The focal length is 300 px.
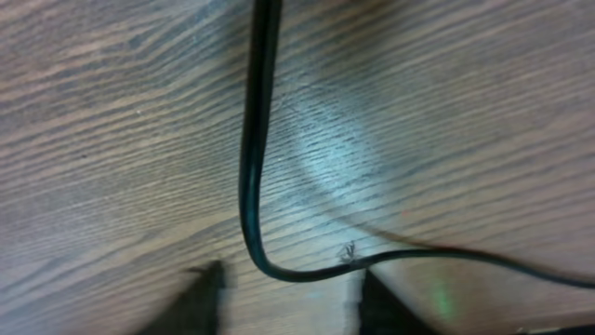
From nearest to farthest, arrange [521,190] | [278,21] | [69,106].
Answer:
[278,21] < [69,106] < [521,190]

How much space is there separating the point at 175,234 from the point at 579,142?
20.6 cm

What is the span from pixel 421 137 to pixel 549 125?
0.05 metres

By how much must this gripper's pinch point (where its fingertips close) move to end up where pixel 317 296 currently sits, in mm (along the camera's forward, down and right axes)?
(116, 57, 16)

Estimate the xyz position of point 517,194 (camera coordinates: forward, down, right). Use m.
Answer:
(0.151, 0.015, 0.113)

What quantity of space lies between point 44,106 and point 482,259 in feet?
0.79

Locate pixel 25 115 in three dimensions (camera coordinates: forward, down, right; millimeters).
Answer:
(128, -22, -115)

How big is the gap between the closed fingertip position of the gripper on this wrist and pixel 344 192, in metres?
0.07

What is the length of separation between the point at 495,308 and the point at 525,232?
0.279 feet

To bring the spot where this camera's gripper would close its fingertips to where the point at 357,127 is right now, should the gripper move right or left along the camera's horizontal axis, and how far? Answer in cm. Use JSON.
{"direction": "right", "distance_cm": 2.7}

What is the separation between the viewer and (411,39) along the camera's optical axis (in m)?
0.11

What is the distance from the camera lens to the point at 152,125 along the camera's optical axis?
13.0 centimetres

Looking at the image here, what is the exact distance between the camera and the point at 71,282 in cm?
20.6

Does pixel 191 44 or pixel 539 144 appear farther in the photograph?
pixel 539 144

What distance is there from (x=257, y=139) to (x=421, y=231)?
0.11m

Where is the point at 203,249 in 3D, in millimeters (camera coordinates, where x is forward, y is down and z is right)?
(182, 51, -55)

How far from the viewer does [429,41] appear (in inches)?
4.24

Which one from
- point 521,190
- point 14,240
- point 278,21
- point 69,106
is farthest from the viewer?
point 14,240

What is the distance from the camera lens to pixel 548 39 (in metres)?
0.11

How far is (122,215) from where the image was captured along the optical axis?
0.17 m

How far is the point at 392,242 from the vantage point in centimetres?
17.5

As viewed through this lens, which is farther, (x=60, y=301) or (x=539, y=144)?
(x=60, y=301)

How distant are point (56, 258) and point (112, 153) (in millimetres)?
106

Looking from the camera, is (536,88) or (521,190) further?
(521,190)

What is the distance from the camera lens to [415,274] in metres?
0.19

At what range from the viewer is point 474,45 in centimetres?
10.8

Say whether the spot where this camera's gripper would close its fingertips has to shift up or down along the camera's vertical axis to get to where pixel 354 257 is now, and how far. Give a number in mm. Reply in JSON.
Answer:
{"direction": "down", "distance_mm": 21}
